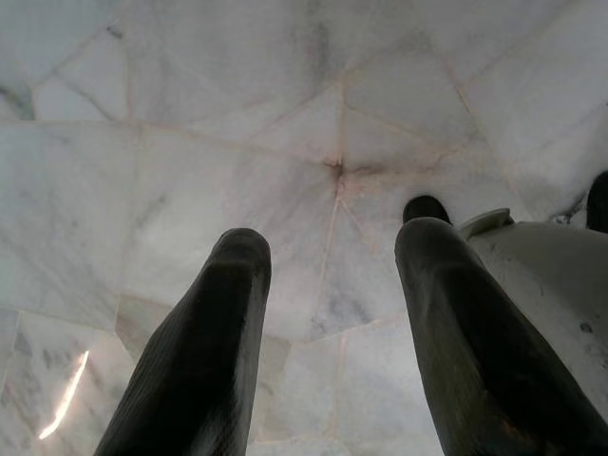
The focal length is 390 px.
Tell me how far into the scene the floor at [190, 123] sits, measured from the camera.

approx. 0.661 m

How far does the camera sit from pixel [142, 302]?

approx. 0.733 m

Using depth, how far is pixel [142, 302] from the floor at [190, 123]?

approx. 0.350 m

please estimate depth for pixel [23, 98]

approx. 0.722 m

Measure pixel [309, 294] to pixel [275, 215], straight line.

approx. 0.149 m

